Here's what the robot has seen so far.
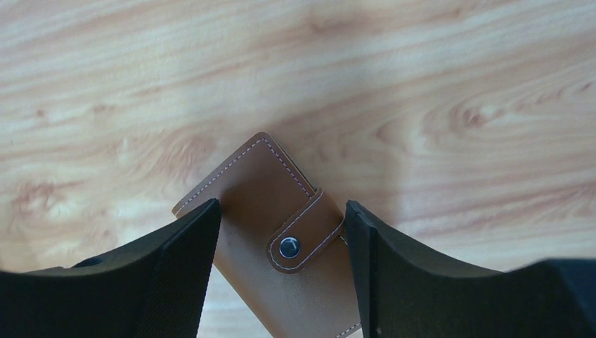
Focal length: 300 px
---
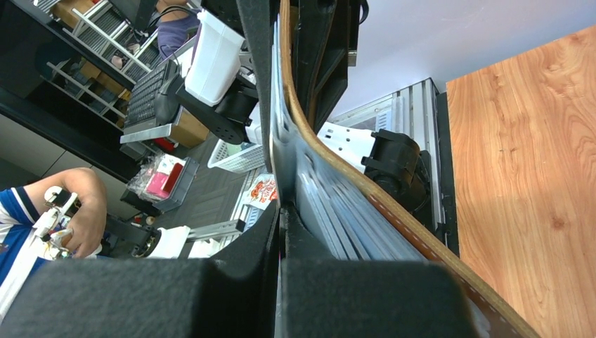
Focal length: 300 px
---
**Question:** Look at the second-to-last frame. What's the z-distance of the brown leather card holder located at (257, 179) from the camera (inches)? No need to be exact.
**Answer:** 6

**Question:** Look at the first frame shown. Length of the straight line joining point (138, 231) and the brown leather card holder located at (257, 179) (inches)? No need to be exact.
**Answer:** 4

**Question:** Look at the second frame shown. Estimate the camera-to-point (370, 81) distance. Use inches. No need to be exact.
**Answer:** 28

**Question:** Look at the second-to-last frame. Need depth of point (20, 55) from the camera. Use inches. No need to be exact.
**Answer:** 8

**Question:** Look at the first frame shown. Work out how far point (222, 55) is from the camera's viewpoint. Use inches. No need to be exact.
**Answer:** 7

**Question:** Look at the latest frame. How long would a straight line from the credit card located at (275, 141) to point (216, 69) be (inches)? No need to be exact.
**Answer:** 11

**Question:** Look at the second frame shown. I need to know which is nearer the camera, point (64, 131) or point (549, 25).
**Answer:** point (549, 25)

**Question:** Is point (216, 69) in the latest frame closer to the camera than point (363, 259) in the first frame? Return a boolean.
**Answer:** False

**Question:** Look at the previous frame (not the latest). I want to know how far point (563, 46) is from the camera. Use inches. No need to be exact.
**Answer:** 6

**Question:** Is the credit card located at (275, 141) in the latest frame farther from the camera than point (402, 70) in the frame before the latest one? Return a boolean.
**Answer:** False

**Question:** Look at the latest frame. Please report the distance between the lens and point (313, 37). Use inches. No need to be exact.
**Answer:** 6

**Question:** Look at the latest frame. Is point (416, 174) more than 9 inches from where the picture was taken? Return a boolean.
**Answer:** True

